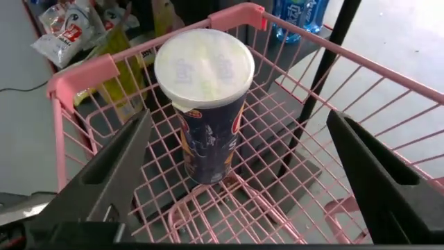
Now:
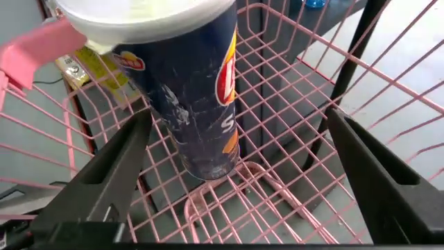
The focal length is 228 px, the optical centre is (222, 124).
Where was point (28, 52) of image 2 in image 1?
[71, 82]
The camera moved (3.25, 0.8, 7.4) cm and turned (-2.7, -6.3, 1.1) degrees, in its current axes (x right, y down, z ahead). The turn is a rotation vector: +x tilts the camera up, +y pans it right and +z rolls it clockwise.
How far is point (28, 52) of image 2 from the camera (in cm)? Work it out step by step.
Same point in image 1: (71, 82)
Lens distortion: small
Corrected for the turn = (71, 82) rotated by (2.7, 6.3, -1.1) degrees = (103, 76)
Parallax in x = 103 - 28 = 75 px
Pixels from centre = 103 - 222 = -119 px
Depth = (focal length * move right - pixels from centre * move ahead) / parallax = (228 * 3.25 - (-119) * 7.4) / 75 = (741 - (-880.6)) / 75 = 1621.6 / 75 = 21.6 cm
